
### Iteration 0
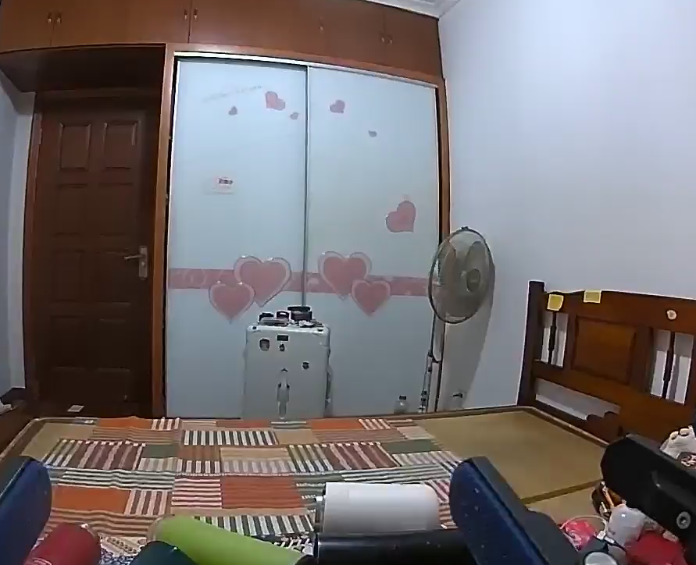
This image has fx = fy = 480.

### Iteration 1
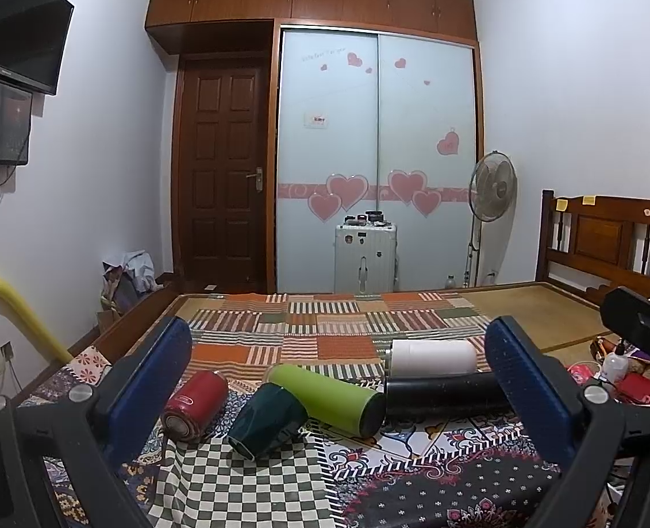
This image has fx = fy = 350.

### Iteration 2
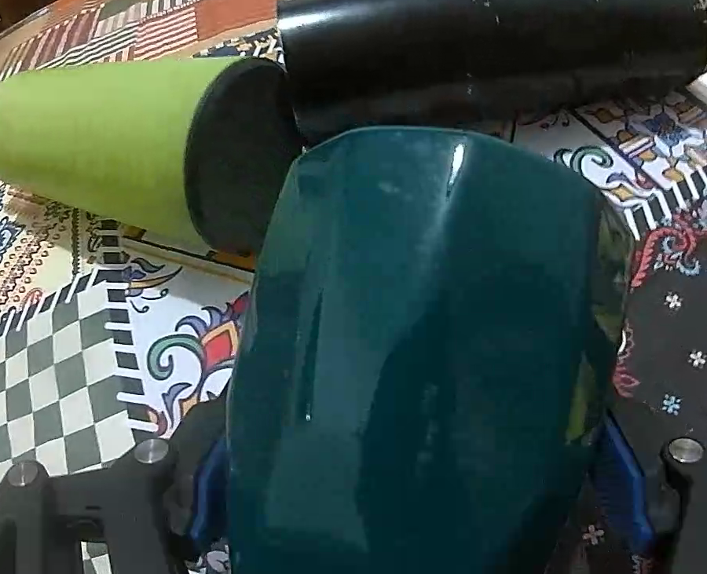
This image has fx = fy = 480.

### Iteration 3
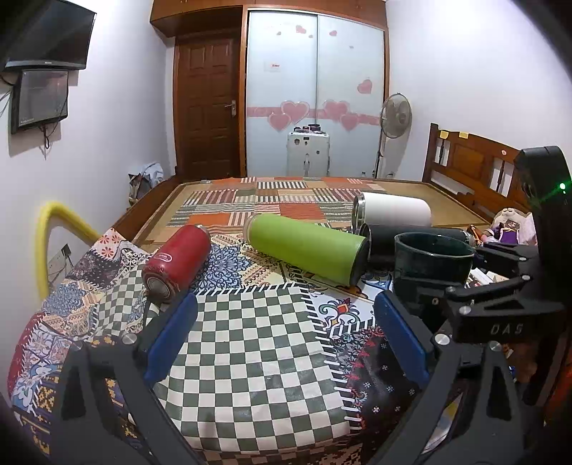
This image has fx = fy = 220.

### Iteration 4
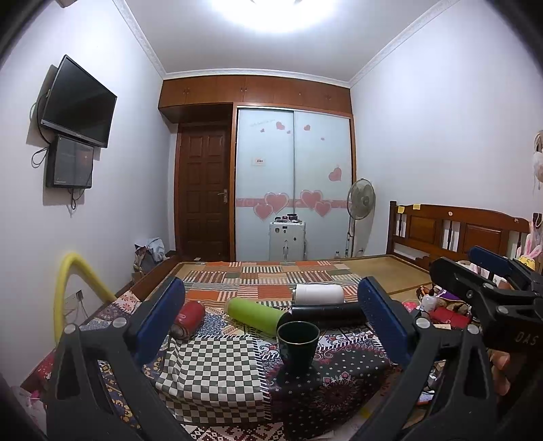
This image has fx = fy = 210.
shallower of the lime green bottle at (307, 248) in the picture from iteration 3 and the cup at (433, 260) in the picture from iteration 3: cup
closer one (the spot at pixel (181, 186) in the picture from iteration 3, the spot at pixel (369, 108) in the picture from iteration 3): spot at pixel (181, 186) in the picture from iteration 3
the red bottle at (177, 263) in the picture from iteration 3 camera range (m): 0.2
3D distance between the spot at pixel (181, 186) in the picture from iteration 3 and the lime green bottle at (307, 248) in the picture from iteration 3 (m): 1.2
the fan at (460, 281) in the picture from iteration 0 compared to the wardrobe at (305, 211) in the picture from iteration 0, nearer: fan
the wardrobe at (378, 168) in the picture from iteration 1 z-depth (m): 2.3
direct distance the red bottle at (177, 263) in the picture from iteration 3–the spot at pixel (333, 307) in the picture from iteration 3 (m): 0.2
